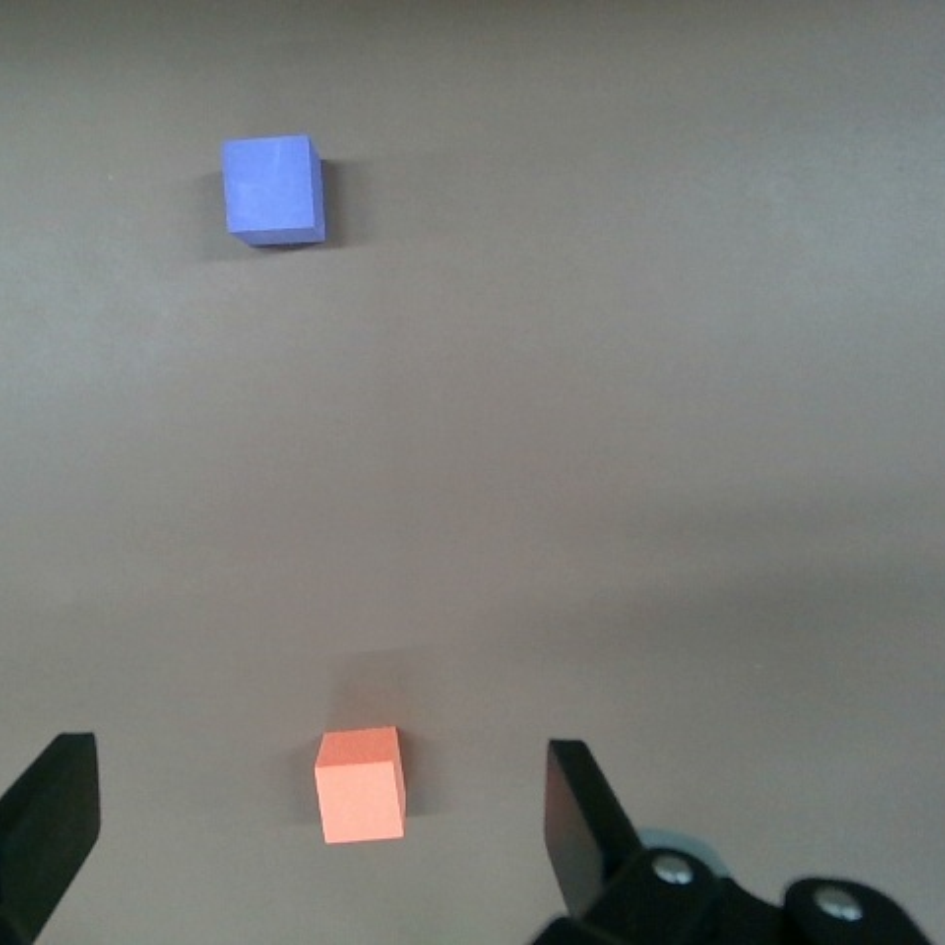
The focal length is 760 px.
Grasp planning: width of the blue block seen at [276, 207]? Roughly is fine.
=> 65 mm.
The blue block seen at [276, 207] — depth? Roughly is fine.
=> 513 mm.
